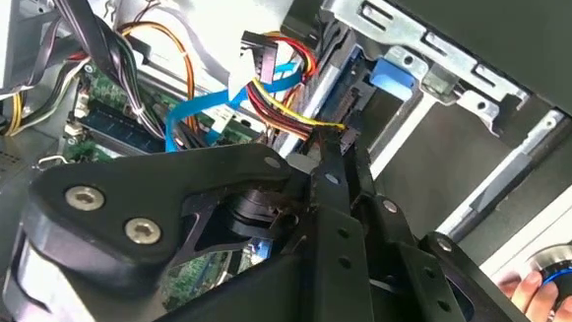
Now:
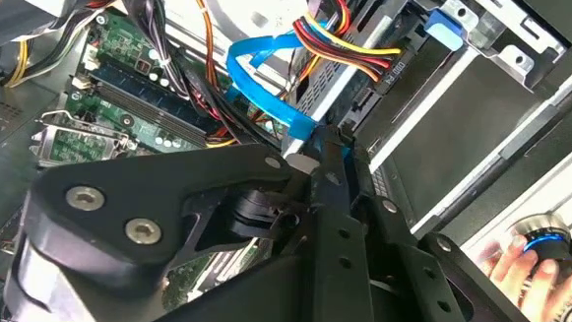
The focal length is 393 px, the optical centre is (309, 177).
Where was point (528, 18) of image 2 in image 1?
[479, 65]
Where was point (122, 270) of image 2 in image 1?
on the gripper
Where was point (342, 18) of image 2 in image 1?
[307, 62]
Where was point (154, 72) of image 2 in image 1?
hidden
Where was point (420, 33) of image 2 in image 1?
[369, 83]
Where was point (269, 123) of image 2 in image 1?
hidden
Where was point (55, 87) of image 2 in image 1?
[54, 132]
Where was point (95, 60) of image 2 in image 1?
[85, 108]
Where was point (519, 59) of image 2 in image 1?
[481, 105]
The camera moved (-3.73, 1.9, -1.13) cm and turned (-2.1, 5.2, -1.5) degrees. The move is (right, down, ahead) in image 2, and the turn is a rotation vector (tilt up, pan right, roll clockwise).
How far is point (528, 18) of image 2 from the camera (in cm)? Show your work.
Same point in image 1: (479, 65)
Lens distortion: small
With the camera's turn undone = (479, 65) rotated by (2.1, -5.2, 1.5) degrees = (443, 57)
Parallax in x = 443 - 528 = -85 px
Pixels from centre = 443 - 309 = 134 px
Depth = (focal length * move right - pixels from centre * move ahead) / parallax = (393 * (-3.73) - 134 * (-1.13)) / (-85) = (-1465.89 - (-151.42)) / (-85) = -1314.47 / (-85) = 15.5 cm
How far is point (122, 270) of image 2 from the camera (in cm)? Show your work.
Same point in image 1: it moves with the camera, so can't triangulate
Depth: about 6.4 cm
